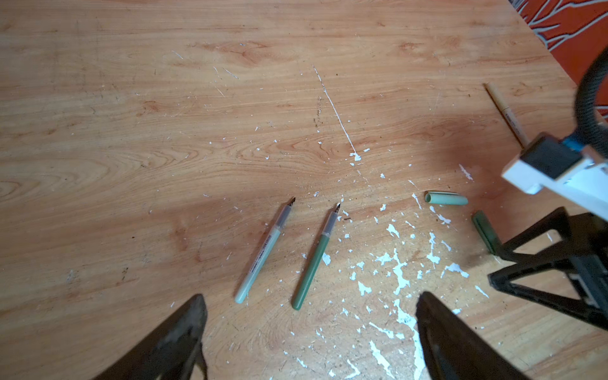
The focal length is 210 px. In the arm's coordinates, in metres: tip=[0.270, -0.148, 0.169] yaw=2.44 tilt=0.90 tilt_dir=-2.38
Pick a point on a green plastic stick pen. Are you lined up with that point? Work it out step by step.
Green plastic stick pen: at (298, 300)
Going straight down, the gripper lands at: (287, 294)
Offset right in the image ≈ 0.012 m
Offset up in the image ≈ -0.005 m
Image right, in the arm's axes = (cos(yaw), sin(yaw)) = (cos(2.44), sin(2.44)) = (-0.764, 0.645)
Image up, in the arm's axes = (-sin(yaw), cos(yaw)) = (-0.645, -0.764)
Move = offset right × image right + offset up × image up = 0.012 × (-0.764, 0.645) + (-0.005) × (-0.645, -0.764) = (-0.006, 0.012) m
Target = tip + move = (0.270, -0.148) + (-0.006, 0.012) = (0.264, -0.136) m
Length of the move = √((-0.006)² + 0.012²) = 0.013 m
Lined up (within 0.02 m)? 0.013 < 0.02, so yes
